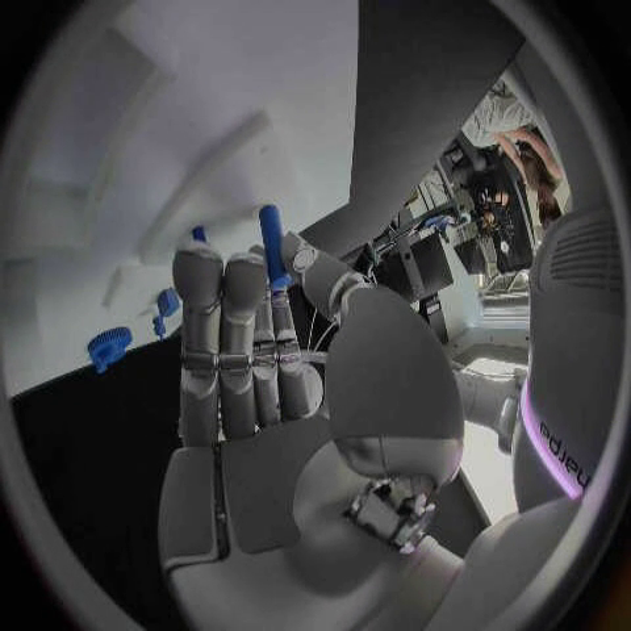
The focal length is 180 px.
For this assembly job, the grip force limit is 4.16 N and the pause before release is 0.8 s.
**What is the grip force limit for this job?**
The grip force limit is 4.16 N.

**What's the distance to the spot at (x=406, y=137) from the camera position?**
The camera is 12.1cm from the spot at (x=406, y=137).

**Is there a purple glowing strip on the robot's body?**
Yes

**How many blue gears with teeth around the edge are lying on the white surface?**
One

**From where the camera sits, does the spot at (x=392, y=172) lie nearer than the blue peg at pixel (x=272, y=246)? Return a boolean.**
false

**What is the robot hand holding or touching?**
A blue cylindrical peg

